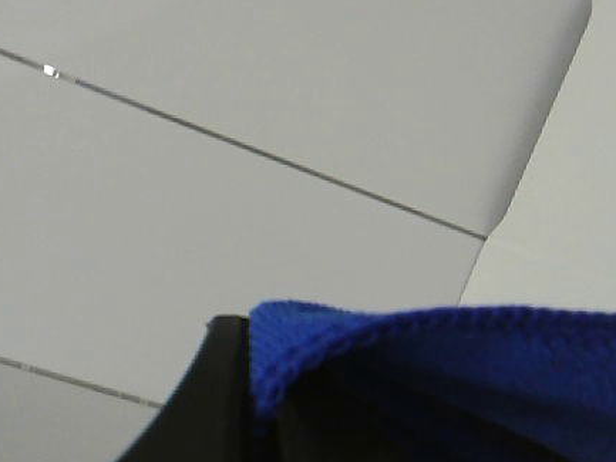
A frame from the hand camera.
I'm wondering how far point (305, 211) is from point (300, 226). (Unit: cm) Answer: 1.5 cm
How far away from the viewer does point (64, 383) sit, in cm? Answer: 61.6 cm
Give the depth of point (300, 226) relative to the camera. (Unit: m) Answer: 0.651 m
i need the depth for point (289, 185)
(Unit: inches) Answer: 25.2 in
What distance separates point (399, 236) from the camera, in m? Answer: 0.679 m
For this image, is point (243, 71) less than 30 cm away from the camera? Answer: No
